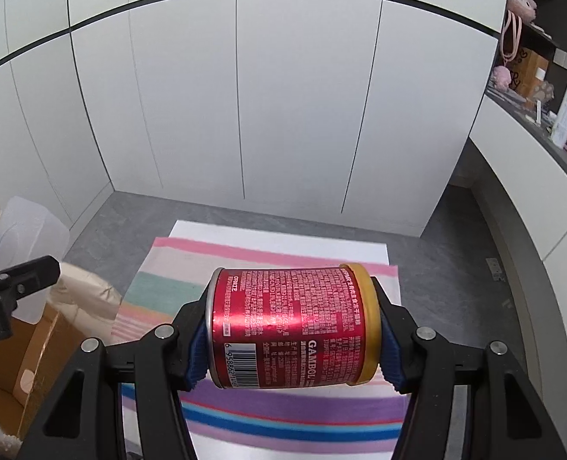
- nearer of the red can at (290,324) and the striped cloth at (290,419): The red can.
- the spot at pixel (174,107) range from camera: 95.8 centimetres.
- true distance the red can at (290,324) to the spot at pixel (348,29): 88.5 centimetres.
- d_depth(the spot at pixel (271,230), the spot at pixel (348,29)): 61.5 centimetres.
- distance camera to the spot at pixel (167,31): 71.0 centimetres.
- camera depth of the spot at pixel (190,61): 80.1 centimetres.
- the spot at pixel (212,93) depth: 89.4 centimetres.
